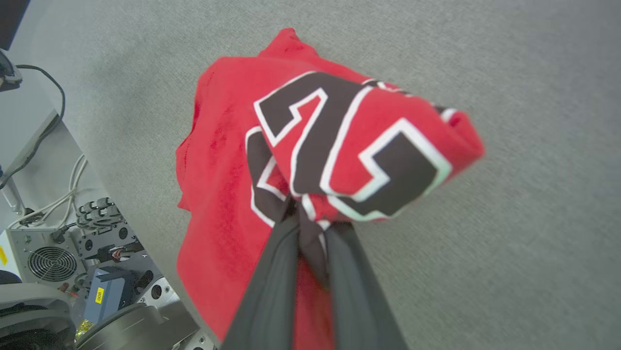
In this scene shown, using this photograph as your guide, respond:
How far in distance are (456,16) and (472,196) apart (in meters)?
0.16

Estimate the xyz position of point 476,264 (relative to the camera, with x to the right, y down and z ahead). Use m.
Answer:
(0.119, 0.065, 0.165)

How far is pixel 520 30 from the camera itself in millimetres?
194

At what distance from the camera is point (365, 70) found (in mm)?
213

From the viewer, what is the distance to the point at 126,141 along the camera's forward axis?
0.906ft

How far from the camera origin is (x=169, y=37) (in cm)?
28.2

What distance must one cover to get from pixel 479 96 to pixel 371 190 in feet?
0.58

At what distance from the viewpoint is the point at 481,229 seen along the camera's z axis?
168 millimetres

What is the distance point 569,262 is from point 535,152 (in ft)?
0.26

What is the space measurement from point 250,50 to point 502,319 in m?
0.31

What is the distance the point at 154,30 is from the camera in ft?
0.96

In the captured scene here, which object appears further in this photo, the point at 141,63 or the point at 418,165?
the point at 141,63

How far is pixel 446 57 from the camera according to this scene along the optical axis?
20.0 cm

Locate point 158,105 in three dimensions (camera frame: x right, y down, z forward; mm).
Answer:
(-170, -76, 267)

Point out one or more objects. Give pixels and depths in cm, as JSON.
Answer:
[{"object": "fan", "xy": [51, 262], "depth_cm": 64.8}, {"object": "garment", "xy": [310, 146], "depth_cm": 8.3}]

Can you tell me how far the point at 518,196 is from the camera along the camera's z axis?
16.7 centimetres

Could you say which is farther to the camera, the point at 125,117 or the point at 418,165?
the point at 125,117
